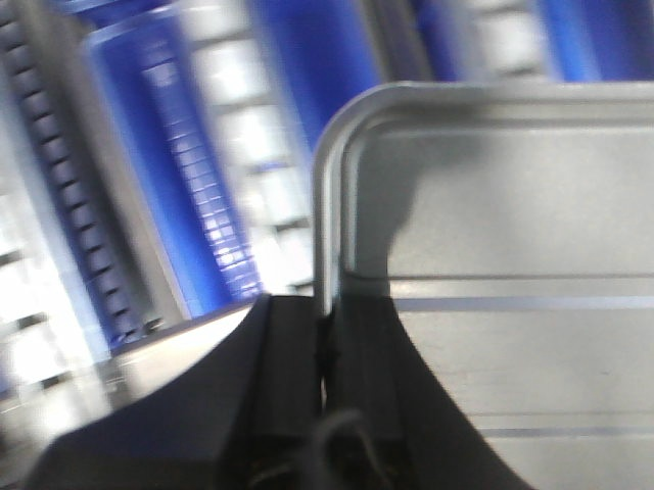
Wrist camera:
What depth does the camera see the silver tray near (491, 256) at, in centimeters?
12.2
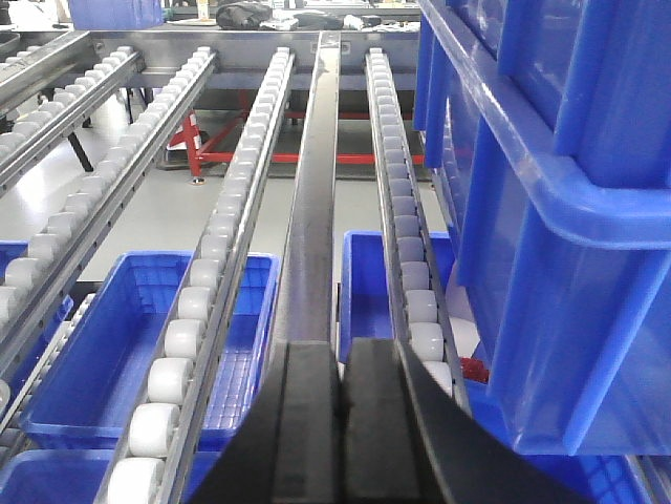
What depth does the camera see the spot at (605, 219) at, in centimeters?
17.6
